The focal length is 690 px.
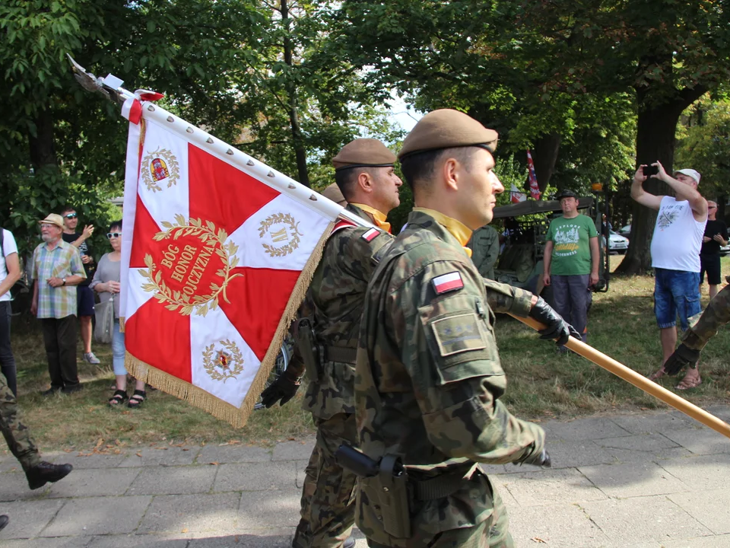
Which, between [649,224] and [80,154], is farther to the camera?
[649,224]

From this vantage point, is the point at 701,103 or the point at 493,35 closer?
the point at 493,35

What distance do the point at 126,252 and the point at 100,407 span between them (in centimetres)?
375

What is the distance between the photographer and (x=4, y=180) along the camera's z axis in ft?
29.3

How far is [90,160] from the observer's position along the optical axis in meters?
9.56

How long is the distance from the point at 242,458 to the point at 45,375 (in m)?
4.13

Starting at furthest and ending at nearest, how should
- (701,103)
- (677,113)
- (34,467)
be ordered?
(701,103)
(677,113)
(34,467)

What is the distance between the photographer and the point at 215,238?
3377 millimetres

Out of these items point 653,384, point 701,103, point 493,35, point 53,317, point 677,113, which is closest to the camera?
point 653,384

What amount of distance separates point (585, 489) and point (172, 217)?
2997mm

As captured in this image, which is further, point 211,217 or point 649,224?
point 649,224

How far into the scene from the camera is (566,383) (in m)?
6.79

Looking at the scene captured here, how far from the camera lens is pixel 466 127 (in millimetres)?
2025

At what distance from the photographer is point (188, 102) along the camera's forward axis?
1143 cm

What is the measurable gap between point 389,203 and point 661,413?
3.69 metres

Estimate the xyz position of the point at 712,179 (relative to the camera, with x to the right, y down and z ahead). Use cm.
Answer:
(1847, -504, 3723)

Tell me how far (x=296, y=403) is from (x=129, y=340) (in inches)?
126

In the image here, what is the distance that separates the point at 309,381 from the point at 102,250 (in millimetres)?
7034

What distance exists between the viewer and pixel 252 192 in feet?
11.0

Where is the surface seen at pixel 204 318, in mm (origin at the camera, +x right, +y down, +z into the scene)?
(-778, 216, 3351)

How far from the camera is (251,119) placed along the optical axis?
12230 mm

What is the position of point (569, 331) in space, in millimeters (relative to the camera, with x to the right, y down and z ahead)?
(839, 235, 2854)

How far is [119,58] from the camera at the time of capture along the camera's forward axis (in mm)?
8856
